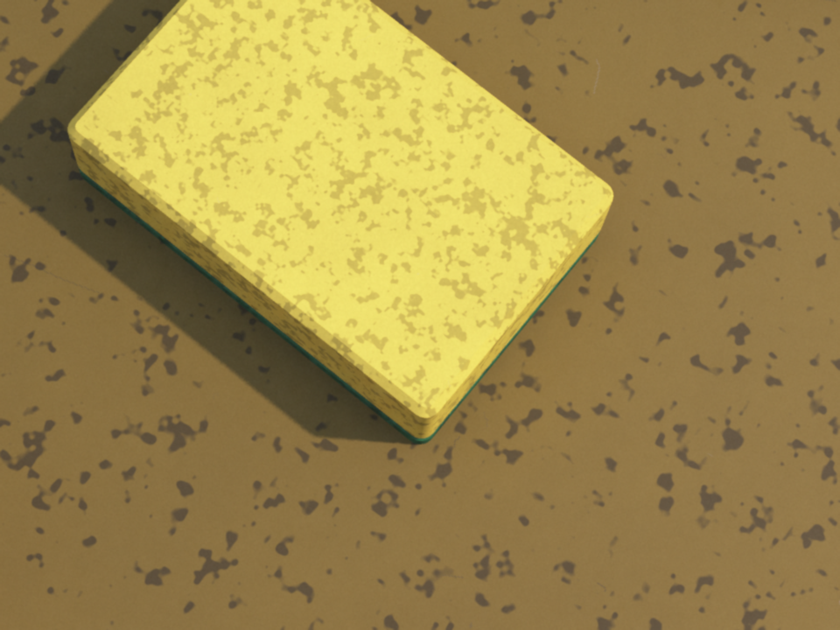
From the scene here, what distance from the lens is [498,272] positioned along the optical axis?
550 mm

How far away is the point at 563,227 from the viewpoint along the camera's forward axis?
55.4 cm

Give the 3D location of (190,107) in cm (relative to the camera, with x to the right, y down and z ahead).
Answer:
(-5.4, -4.9, 55.7)

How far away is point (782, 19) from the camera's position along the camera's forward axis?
1.986ft

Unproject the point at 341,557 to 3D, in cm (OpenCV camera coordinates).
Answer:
(-1.9, 5.8, 56.4)

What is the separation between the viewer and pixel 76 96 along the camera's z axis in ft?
1.94

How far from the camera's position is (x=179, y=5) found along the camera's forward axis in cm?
56.4

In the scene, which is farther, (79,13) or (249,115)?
(79,13)

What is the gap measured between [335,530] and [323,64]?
0.11 metres

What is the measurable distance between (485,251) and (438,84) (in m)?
0.04

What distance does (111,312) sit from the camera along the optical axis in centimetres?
57.7

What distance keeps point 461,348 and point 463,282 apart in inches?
0.63

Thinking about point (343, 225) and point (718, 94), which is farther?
point (718, 94)

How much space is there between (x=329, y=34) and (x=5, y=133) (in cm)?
8.8

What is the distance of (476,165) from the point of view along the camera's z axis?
1.826 ft

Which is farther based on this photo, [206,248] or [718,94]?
[718,94]

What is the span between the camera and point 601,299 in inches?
22.99
